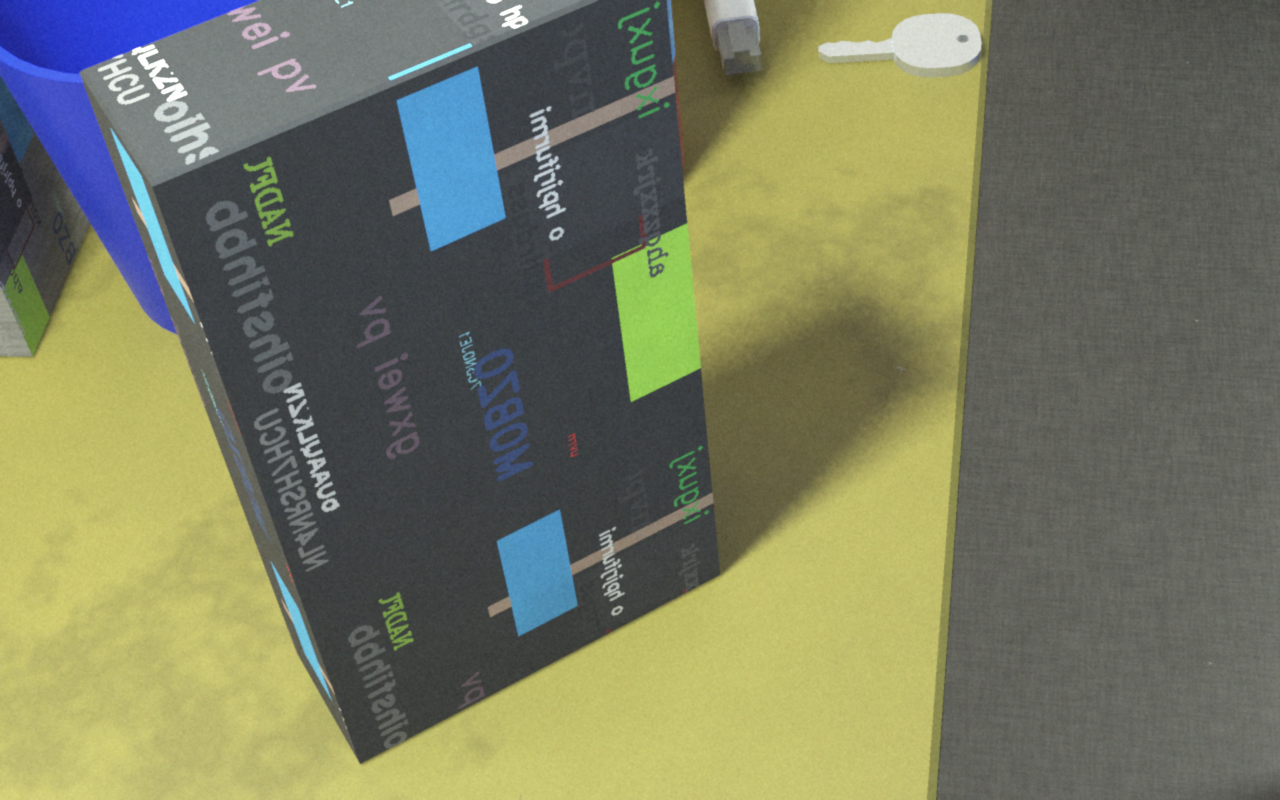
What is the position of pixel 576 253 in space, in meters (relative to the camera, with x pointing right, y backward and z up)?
(-0.012, -0.378, 0.029)

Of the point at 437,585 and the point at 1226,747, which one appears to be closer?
the point at 437,585

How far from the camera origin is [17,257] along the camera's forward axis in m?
0.54

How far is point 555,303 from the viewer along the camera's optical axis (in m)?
0.38

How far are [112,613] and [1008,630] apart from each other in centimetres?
95.5

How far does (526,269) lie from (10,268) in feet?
0.72

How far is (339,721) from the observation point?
44.6 cm

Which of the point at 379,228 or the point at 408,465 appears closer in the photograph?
the point at 379,228

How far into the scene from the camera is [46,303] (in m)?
0.56

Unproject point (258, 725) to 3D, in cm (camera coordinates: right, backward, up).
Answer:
(-9.0, -45.8, -7.7)

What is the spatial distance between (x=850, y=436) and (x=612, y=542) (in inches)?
3.45

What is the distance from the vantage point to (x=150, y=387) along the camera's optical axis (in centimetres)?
53.7

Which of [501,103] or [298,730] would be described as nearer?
[501,103]

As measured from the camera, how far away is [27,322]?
1.785 feet

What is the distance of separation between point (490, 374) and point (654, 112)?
63 mm

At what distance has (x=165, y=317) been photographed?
0.54 m

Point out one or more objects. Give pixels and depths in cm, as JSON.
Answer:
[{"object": "box", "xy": [432, 324], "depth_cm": 37.0}, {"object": "key", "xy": [918, 46], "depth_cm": 60.3}]

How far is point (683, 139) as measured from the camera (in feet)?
1.93
